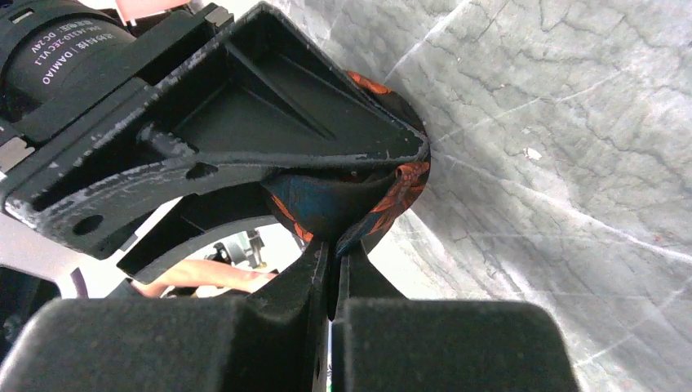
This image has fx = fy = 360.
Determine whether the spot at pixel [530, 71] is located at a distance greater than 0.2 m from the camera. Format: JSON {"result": false}
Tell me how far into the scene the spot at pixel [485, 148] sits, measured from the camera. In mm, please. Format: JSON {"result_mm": 120}
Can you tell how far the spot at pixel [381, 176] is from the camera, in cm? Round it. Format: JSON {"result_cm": 12}
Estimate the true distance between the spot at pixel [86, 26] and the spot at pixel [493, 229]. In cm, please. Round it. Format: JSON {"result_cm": 17}
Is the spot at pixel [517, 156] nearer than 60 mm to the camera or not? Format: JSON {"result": false}
